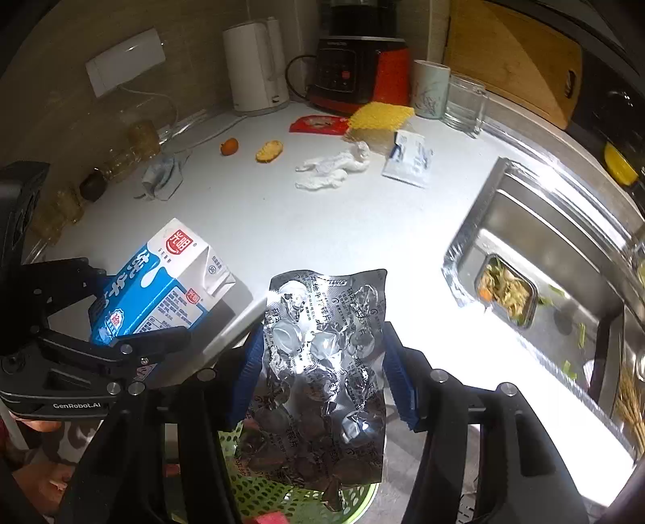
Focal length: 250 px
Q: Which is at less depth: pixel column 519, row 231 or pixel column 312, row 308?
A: pixel column 312, row 308
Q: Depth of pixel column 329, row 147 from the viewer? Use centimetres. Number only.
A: 39.1
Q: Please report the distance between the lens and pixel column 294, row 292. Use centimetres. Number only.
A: 12.9
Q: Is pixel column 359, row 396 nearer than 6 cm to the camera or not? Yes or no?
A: No.
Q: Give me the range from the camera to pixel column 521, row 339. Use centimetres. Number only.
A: 18.3
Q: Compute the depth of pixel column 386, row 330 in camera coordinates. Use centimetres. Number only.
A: 10.7
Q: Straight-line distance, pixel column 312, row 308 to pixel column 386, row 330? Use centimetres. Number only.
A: 3.9
